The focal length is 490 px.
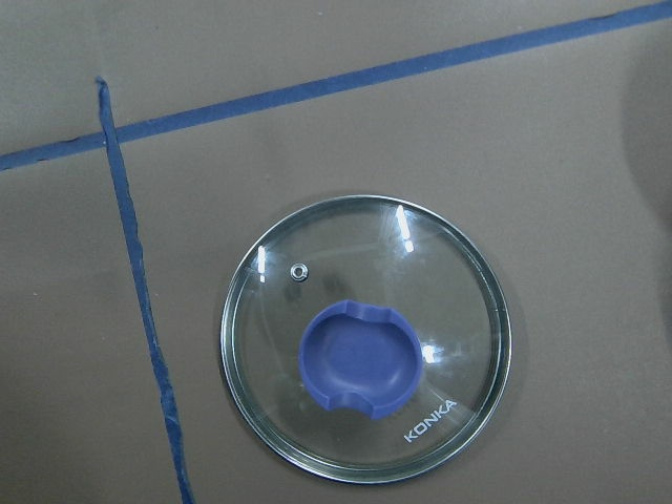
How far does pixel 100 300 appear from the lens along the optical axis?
0.311 meters

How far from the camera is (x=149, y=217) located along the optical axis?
307 millimetres

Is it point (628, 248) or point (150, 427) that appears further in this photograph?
point (150, 427)

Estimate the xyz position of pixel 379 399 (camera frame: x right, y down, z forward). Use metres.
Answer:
(0.022, 0.074, 0.251)

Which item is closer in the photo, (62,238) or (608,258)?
(608,258)

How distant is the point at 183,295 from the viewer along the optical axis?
12.09 inches

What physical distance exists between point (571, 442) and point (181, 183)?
0.286 meters

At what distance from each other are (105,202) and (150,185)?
0.031 meters

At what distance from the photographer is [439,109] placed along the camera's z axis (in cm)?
29.3

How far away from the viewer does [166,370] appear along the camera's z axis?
0.309m

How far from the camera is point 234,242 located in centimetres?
30.4

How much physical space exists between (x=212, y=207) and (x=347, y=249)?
0.288 ft

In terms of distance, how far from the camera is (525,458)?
296 millimetres

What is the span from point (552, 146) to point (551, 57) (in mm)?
52

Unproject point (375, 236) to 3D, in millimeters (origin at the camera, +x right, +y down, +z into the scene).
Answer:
(24, -11, 298)

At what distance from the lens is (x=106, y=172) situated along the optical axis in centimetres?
30.8

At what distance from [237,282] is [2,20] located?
0.226 m

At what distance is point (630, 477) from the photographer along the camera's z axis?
0.292 meters

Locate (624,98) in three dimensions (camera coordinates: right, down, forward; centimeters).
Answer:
(16.9, -9.2, 28.6)

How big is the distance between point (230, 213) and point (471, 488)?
0.225 metres

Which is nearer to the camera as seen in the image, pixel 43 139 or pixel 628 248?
pixel 628 248
